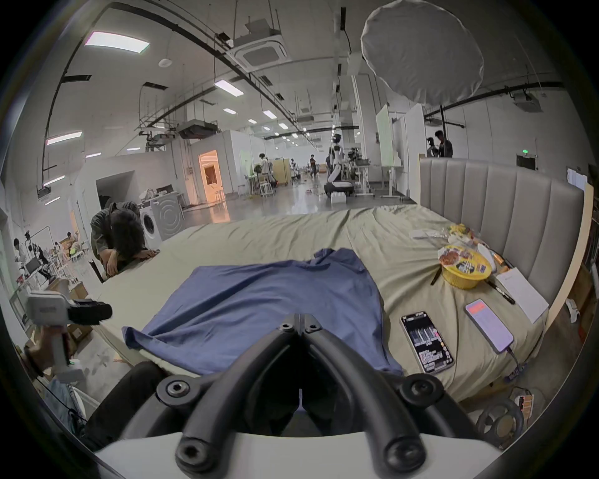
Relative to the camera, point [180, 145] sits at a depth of 19.0 feet.
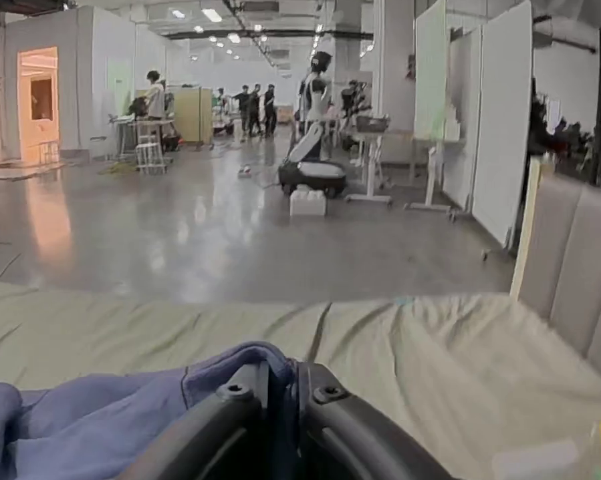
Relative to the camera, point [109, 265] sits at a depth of 7.5 feet.
